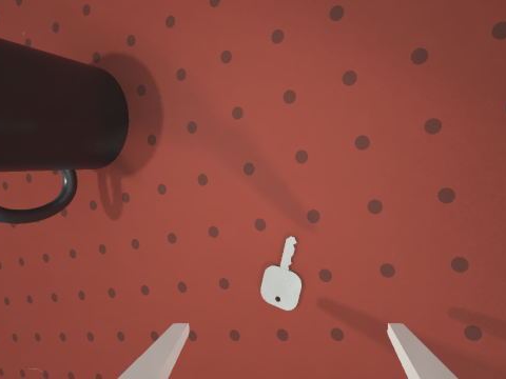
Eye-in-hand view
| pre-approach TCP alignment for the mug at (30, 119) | left: 15.6 cm / up: 9.8 cm |
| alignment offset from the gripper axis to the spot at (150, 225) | left: 11.3 cm / up: 1.6 cm |
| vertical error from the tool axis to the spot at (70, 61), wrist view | up: 14.1 cm |
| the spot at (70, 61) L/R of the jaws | left |
